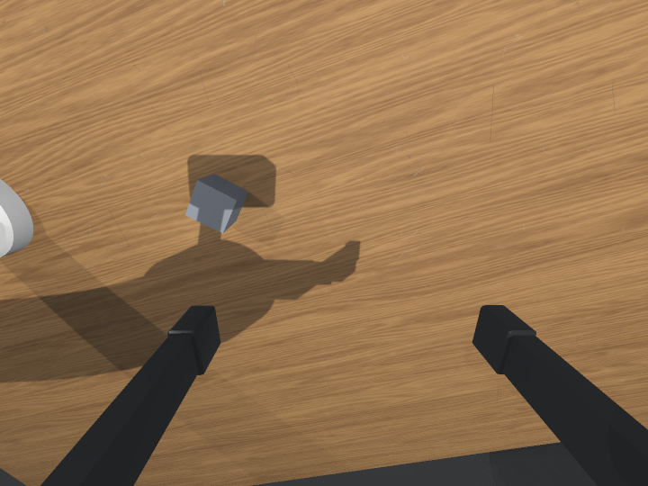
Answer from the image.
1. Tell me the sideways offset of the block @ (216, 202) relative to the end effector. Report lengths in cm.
left: 9.5 centimeters
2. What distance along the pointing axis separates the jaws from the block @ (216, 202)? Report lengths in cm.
approx. 11.7 centimeters
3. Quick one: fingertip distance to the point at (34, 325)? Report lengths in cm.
approx. 41.4 centimeters
